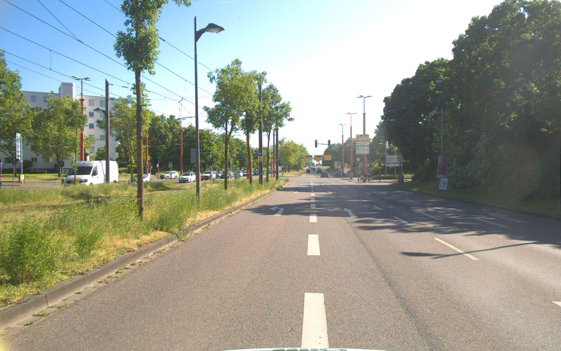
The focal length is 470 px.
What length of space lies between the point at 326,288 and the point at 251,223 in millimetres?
7933

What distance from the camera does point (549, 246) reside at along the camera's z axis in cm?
1043

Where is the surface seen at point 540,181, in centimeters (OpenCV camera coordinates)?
(1330, 44, 2459)

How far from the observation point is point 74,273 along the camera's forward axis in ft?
20.6

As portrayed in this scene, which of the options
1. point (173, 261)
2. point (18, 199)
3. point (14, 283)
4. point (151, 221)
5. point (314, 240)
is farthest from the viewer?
point (18, 199)

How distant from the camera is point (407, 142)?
50041 mm

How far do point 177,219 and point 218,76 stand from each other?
1175 centimetres

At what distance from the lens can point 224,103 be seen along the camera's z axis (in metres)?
21.9

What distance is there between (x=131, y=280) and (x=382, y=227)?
8618 mm

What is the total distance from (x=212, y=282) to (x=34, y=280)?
86.9 inches

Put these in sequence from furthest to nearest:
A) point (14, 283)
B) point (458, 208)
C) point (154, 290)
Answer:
point (458, 208)
point (154, 290)
point (14, 283)

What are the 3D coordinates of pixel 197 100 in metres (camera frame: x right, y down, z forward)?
(-3.00, -2.35, 16.17)

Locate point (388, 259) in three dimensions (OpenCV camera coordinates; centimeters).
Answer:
(186, 150, 851)

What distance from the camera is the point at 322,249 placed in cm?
944

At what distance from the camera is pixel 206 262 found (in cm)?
812

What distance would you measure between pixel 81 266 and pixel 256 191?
22757 millimetres

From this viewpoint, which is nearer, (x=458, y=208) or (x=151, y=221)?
(x=151, y=221)

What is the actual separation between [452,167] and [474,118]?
1277cm

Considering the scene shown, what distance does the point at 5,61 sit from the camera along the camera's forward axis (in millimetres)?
23188

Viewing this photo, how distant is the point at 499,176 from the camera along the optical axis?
2973cm

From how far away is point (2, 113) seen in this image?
82.0 feet

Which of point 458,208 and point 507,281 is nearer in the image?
point 507,281

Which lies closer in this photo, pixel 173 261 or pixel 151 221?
pixel 173 261
